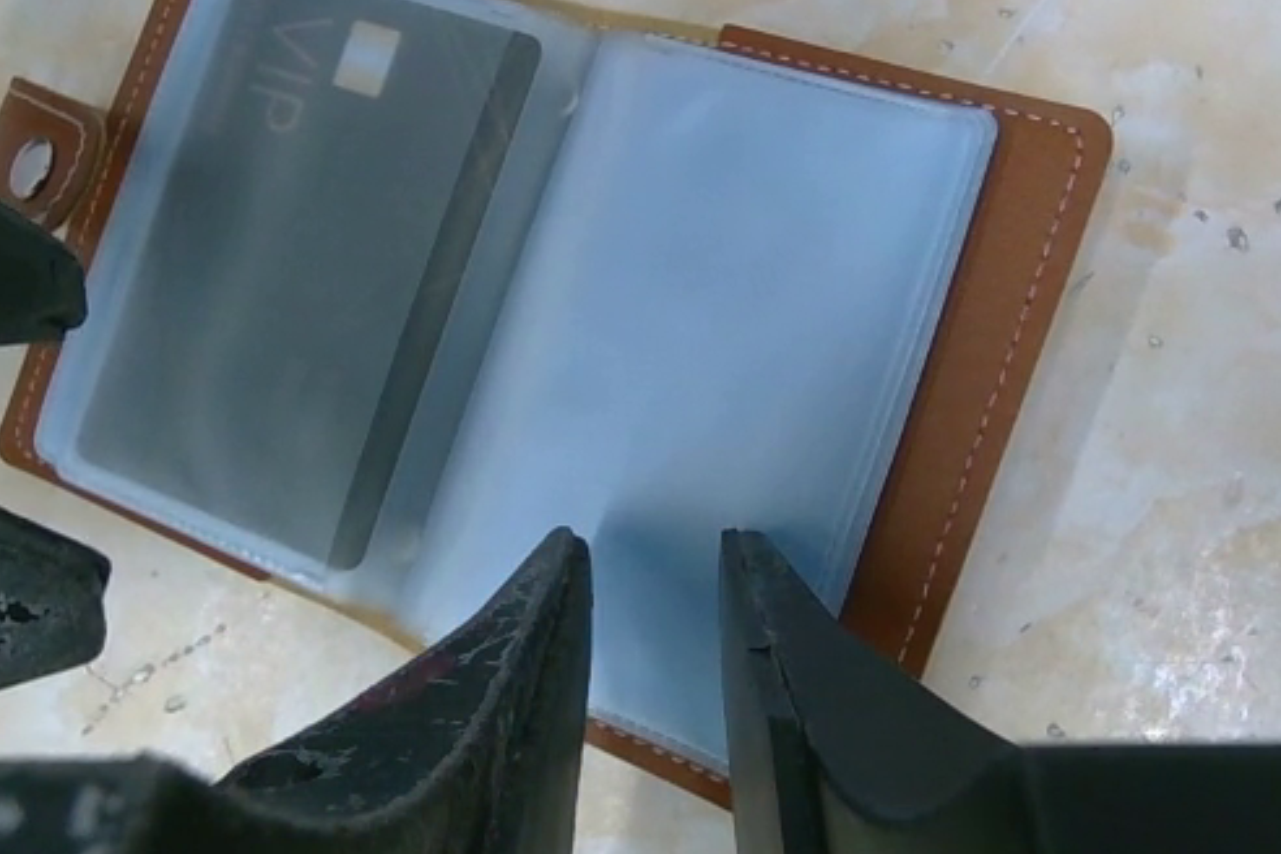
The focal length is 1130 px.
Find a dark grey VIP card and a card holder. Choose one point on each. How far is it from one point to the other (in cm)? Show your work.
Dark grey VIP card: at (360, 97), depth ≈ 17.7 cm
Card holder: at (545, 269), depth ≈ 16.7 cm
Offset in the image plane ≈ 4.2 cm
Depth offset = 17.7 − 16.7 = 1.0 cm
Distance = √(offset in the image plane² + depth offset²) = √(4.2² + 1.0²) = 4.3 cm
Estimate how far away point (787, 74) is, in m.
0.16
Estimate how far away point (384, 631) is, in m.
0.18
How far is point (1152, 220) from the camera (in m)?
0.16
